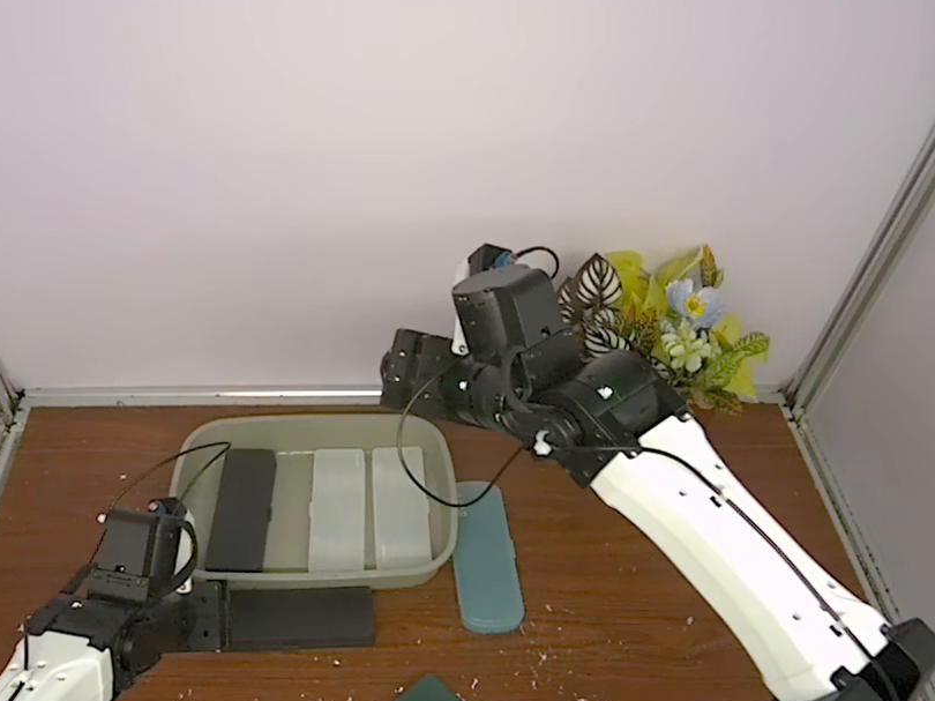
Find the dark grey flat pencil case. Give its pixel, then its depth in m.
(335, 614), 0.990 m
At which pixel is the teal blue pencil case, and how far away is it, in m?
(486, 557), 1.044 m
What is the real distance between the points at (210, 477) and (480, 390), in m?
0.59
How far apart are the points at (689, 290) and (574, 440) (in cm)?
52.1
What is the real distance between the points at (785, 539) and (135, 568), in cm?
46.9
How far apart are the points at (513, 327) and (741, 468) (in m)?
0.73
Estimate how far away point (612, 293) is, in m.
0.97
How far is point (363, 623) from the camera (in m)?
0.98
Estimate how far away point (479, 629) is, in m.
0.98
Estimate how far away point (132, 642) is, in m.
0.62
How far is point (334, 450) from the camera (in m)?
1.13
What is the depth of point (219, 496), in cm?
109.9
